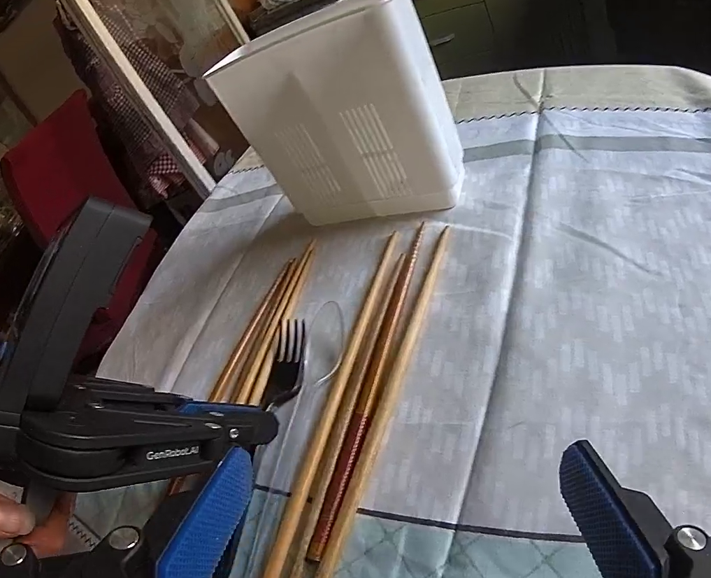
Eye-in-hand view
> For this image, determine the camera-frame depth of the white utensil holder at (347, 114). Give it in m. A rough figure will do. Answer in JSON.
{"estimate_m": 0.26}
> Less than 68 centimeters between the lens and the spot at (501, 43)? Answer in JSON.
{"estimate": false}
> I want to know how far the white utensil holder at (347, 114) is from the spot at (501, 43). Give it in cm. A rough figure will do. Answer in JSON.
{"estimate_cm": 167}
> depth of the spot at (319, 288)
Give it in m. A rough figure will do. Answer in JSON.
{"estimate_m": 0.31}
